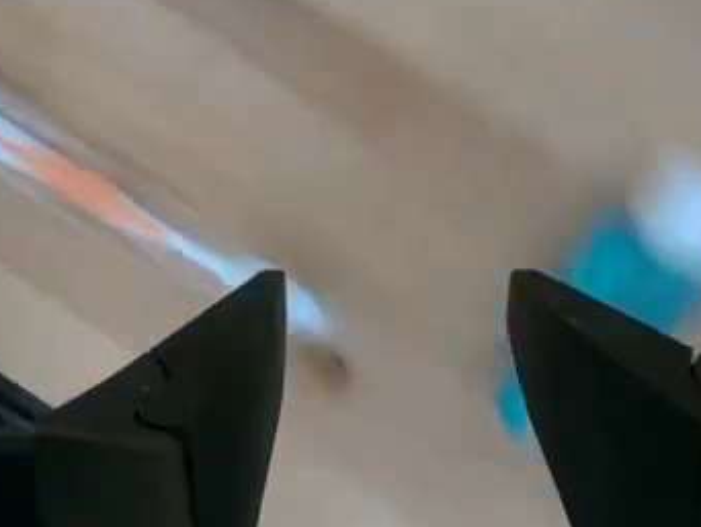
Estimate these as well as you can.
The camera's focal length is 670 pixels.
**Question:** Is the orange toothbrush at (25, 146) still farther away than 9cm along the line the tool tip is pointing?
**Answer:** Yep

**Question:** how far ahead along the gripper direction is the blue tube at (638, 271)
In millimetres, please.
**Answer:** 77mm

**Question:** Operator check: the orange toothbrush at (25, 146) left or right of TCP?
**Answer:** Left

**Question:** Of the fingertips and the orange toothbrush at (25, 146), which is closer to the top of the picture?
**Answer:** The orange toothbrush at (25, 146)

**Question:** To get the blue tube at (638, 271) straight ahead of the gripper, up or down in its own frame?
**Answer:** Down

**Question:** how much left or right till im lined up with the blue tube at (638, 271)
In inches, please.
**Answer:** 3.1in right

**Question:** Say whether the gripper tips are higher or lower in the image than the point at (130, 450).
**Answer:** Higher

